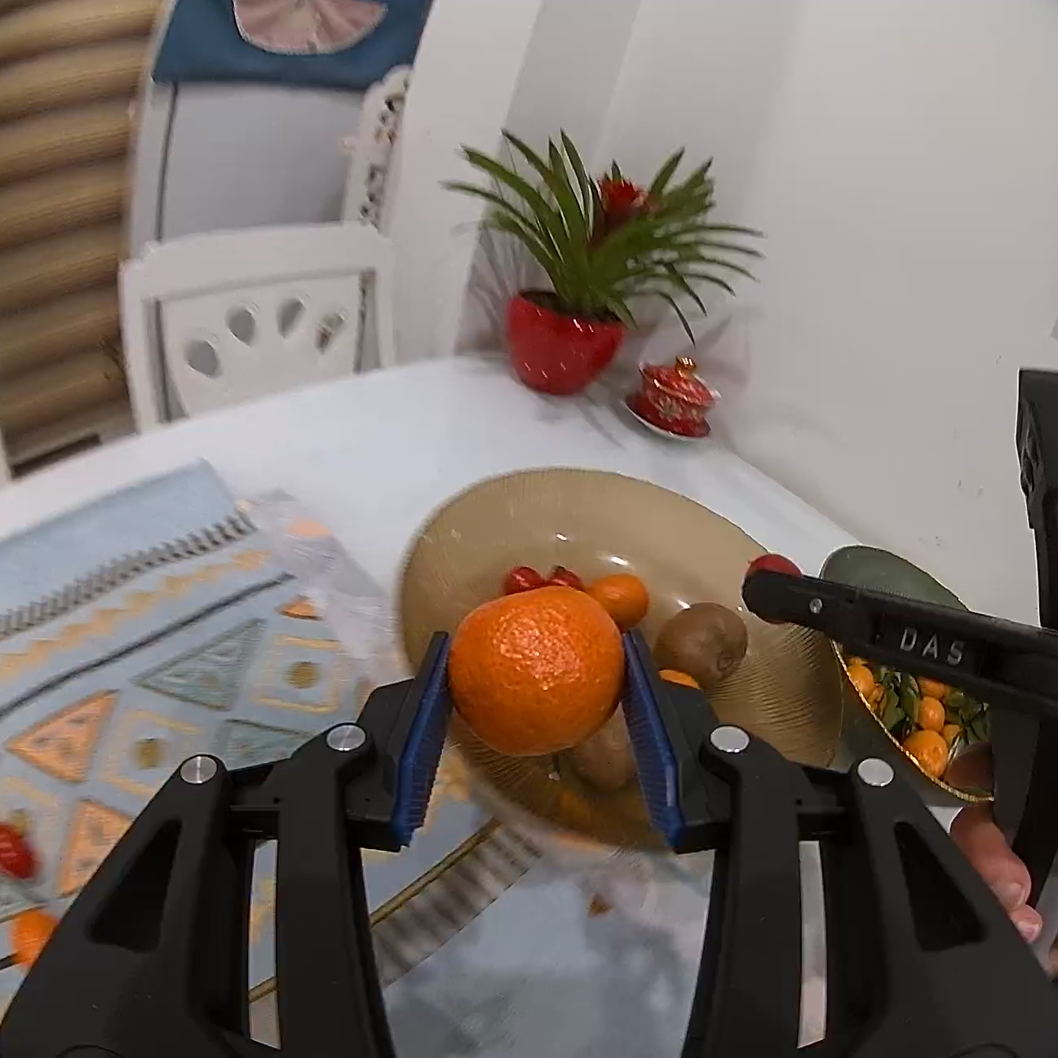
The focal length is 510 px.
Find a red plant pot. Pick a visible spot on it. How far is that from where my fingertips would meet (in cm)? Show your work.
Where the fingertips would meet: at (532, 652), depth ≈ 13.1 cm
Red plant pot: at (559, 352), depth ≈ 58.4 cm
Ahead = object depth - fingertip depth = 58.4 - 13.1 = 45.3 cm
Right of the fingertips ≈ 3.1 cm
Down from the fingertips ≈ -23.7 cm
Distance = sqrt(ahead^2 + right^2 + down^2) = sqrt(45.3^2 + 3.1^2 + (-23.7)^2) = 51.2 cm
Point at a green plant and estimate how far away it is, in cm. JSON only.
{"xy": [608, 242], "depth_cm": 49.6}
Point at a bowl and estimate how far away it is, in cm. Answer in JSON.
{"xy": [590, 522], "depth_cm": 36.8}
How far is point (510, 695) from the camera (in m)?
0.095
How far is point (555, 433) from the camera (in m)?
0.564
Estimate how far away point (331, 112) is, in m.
0.699
